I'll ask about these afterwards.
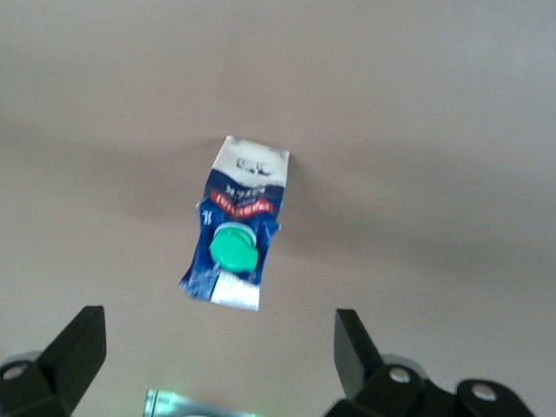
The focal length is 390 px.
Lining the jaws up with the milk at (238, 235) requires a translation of 4 mm right and 7 mm up.
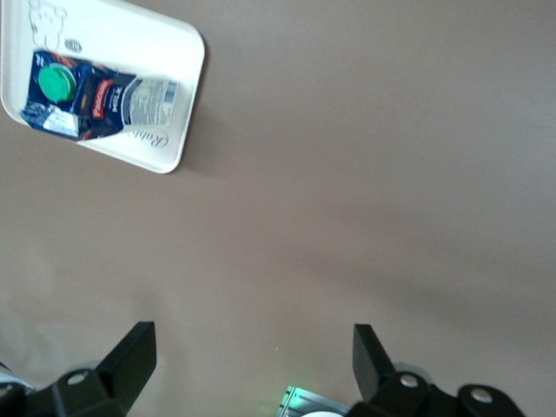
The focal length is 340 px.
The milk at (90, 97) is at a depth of 341 mm.
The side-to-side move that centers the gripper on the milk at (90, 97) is 181 mm left.
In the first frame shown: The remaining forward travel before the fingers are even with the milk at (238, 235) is 104 mm.
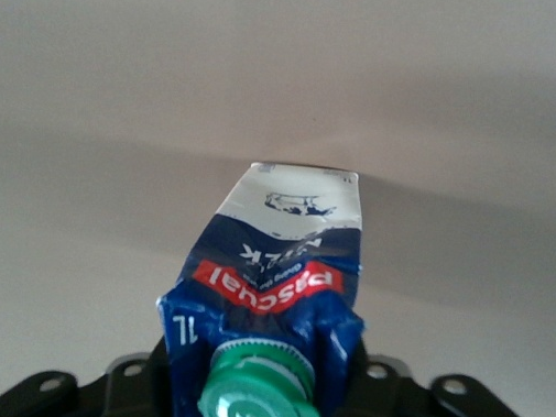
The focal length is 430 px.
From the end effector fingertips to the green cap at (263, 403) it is 57 mm.
